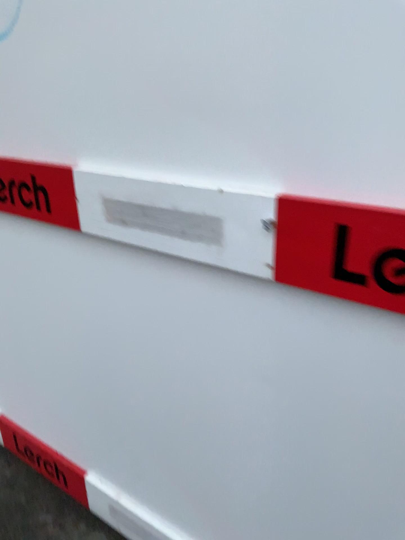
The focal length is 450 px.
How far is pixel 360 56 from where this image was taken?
1.91 feet

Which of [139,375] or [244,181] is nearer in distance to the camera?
[244,181]

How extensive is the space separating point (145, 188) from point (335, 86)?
401 millimetres

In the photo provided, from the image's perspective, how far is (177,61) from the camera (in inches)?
29.6

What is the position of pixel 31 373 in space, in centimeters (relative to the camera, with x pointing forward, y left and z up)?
(148, 56, -36)

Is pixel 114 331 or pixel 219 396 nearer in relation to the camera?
pixel 219 396

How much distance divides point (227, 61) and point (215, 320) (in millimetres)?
472

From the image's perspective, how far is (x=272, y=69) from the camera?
0.66 m

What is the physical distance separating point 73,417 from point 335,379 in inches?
36.4

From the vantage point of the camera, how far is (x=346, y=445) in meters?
0.80

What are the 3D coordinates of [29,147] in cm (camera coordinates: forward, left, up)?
(108, 41, 28)

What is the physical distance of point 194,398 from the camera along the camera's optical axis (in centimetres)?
102

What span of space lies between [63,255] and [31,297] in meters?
0.25

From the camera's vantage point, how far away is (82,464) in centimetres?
146

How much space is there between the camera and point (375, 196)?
0.63 m

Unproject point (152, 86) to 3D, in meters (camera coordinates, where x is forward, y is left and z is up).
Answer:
(0.80, 0.09, 0.32)

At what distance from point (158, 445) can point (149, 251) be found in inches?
21.5

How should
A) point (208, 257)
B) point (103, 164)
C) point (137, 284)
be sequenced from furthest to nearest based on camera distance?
point (137, 284) → point (103, 164) → point (208, 257)

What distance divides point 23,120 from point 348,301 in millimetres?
846

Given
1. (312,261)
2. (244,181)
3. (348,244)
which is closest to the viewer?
(348,244)

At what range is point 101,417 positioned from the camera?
129cm

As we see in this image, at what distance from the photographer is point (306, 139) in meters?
0.66

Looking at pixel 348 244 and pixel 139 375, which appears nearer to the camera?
pixel 348 244
